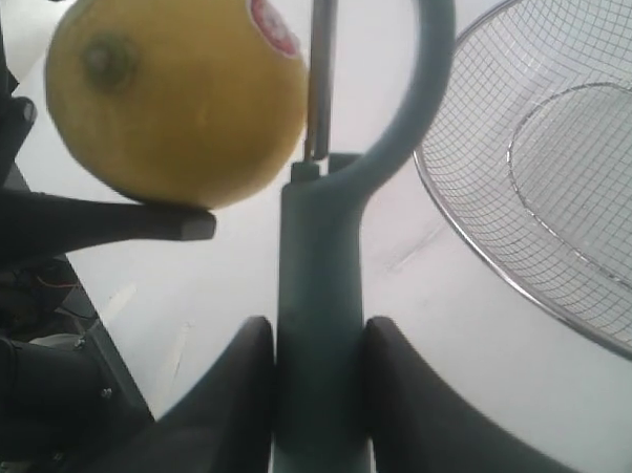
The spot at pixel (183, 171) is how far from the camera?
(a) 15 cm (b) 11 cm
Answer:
(b) 11 cm
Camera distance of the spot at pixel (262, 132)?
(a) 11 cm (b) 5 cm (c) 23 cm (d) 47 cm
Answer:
(a) 11 cm
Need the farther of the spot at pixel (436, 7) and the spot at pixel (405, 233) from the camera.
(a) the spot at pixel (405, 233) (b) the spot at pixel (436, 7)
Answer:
(a) the spot at pixel (405, 233)
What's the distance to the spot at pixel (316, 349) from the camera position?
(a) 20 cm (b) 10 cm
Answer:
(b) 10 cm
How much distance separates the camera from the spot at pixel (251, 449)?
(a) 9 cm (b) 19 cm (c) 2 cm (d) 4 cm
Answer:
(a) 9 cm
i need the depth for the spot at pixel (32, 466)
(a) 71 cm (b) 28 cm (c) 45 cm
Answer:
(c) 45 cm
